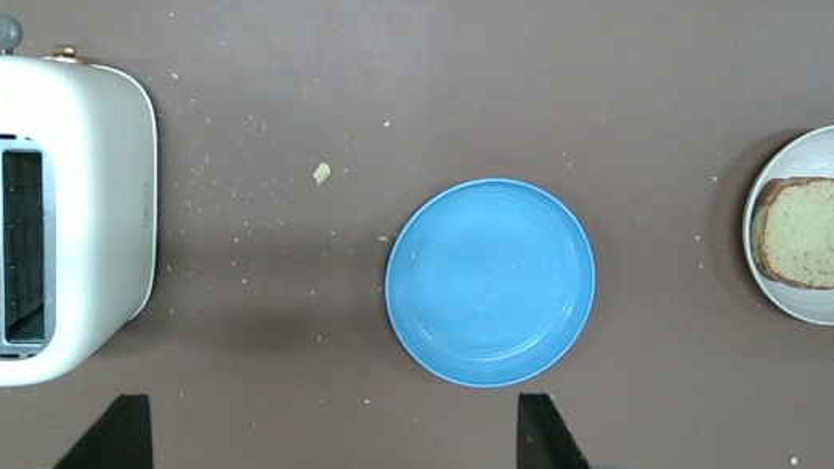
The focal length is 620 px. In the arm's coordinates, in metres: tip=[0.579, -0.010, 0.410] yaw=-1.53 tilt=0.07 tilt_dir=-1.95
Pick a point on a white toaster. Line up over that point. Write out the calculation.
White toaster: pixel (55, 132)
Spot straight below the gripper: (335, 187)
Gap right in the image ~ -0.179 m
Gap up in the image ~ 0.064 m
Image right, in the arm's axes = (cos(yaw), sin(yaw)) = (cos(-1.53), sin(-1.53)) = (0.041, -0.999)
Image up, in the arm's axes = (-sin(yaw), cos(yaw)) = (0.999, 0.041)
Move = gap right * image right + gap up * image up = -0.179 * (0.041, -0.999) + 0.064 * (0.999, 0.041) = (0.057, 0.181) m
Goal = tip + move = (0.579, -0.010) + (0.057, 0.181) = (0.636, 0.171) m
Length of the move = sqrt(0.057**2 + 0.181**2) = 0.190 m
Lined up before moving (within 0.02 m)? 0.190 >= 0.02, so no
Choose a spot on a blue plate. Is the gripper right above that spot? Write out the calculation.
Blue plate: pixel (489, 281)
Spot straight below the gripper: (335, 187)
Gap right in the image ~ 0.144 m
Gap up in the image ~ -0.094 m
Image right, in the arm's axes = (cos(yaw), sin(yaw)) = (cos(-1.53), sin(-1.53)) = (0.041, -0.999)
Image up, in the arm's axes = (-sin(yaw), cos(yaw)) = (0.999, 0.041)
Move = gap right * image right + gap up * image up = 0.144 * (0.041, -0.999) + (-0.094) * (0.999, 0.041) = (-0.088, -0.148) m
Goal = tip + move = (0.579, -0.010) + (-0.088, -0.148) = (0.491, -0.158) m
Length of the move = sqrt((-0.088)**2 + (-0.148)**2) = 0.172 m
Lined up (within 0.02 m)? 0.172 >= 0.02, so no
